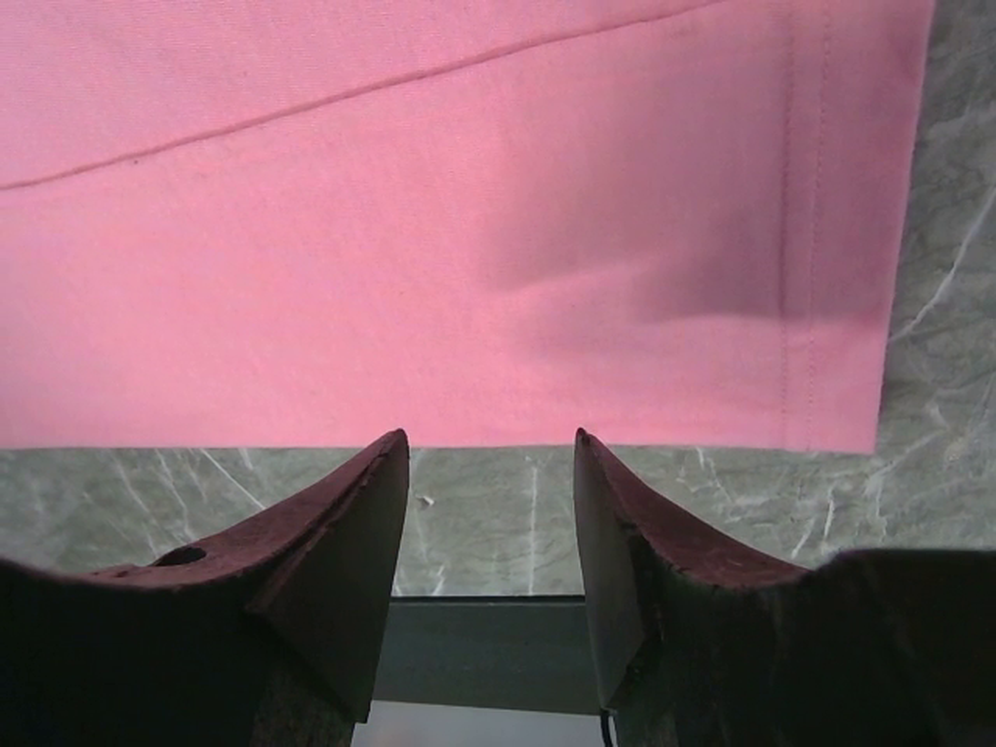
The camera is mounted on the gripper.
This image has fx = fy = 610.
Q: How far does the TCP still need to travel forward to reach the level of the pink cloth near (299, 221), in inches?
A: ~2.6 in
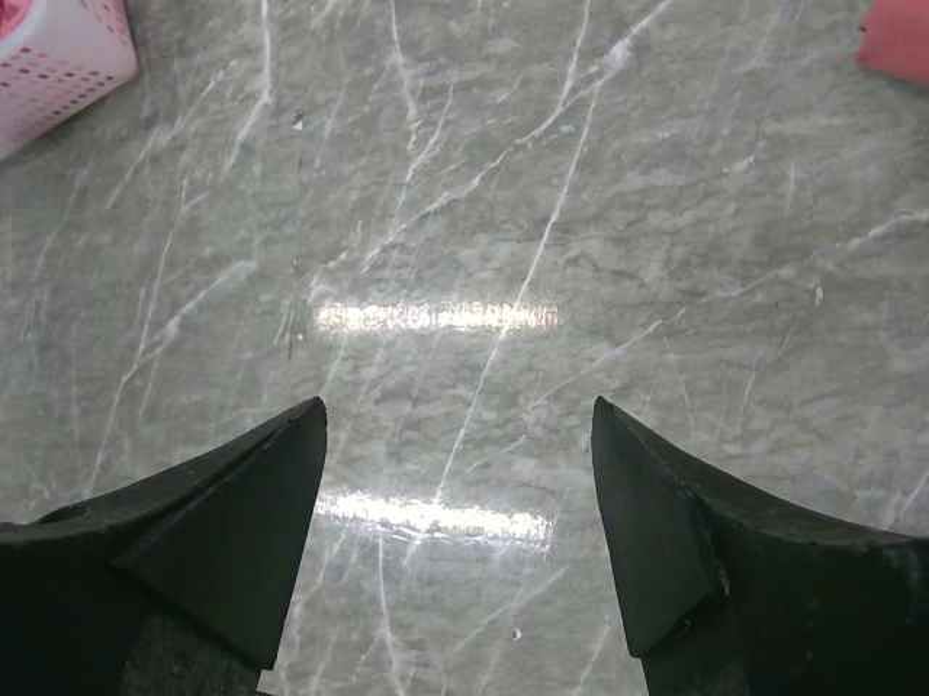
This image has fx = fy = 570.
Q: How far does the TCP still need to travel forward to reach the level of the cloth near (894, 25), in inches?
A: ~8.4 in
